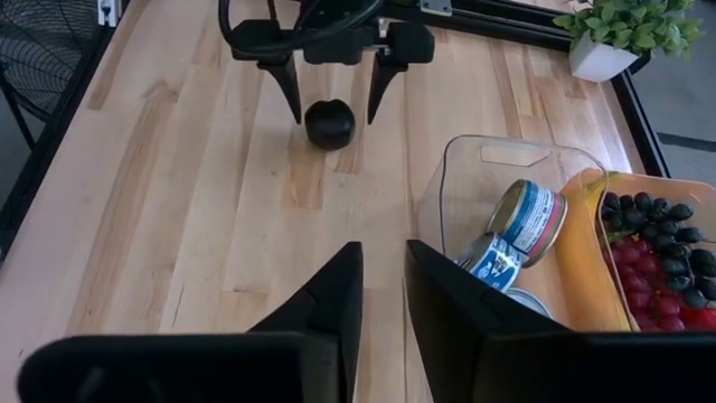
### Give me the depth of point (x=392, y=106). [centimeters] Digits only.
47

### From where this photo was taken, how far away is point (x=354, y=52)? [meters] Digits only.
0.29

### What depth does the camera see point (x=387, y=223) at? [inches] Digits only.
16

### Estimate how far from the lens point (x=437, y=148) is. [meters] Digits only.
0.46

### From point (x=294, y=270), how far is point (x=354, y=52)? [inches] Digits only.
8

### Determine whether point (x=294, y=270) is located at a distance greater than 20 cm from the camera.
Yes.

